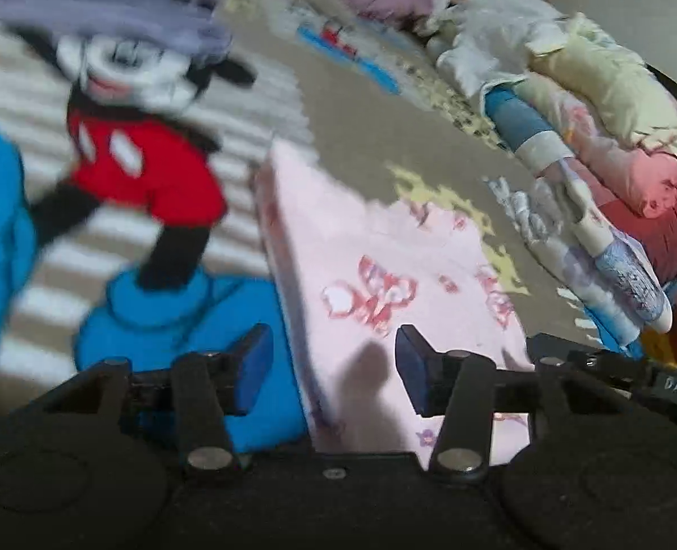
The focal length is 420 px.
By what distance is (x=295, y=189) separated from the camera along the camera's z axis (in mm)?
204

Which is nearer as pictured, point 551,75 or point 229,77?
point 229,77

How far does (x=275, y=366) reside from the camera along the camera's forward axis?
0.16 meters

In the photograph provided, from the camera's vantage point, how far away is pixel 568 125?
756 mm

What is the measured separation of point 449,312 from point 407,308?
33 mm

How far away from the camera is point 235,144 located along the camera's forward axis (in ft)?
0.78

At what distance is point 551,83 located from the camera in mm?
810

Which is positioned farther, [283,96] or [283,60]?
[283,60]

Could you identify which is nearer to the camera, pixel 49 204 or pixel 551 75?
pixel 49 204

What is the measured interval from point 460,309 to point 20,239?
215 mm

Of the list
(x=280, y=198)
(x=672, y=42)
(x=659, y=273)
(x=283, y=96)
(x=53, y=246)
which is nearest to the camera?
(x=53, y=246)

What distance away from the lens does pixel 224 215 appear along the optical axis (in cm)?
19.3

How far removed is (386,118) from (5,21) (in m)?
0.39

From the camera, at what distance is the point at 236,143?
0.24 m

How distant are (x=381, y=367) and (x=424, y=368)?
7.5 centimetres

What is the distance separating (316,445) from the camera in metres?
0.14

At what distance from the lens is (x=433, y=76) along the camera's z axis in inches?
35.70

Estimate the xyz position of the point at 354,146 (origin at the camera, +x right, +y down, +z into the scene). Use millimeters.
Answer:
(14, -107, 341)

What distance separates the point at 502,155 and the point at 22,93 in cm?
76.4

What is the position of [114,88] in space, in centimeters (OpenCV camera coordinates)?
(-13.1, -10.5, 20.2)

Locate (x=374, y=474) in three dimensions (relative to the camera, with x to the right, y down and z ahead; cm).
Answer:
(0.6, 3.2, 6.2)

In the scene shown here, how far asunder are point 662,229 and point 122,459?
0.89 m

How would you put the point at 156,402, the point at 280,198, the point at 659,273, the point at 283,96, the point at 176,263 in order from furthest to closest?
1. the point at 659,273
2. the point at 283,96
3. the point at 280,198
4. the point at 176,263
5. the point at 156,402
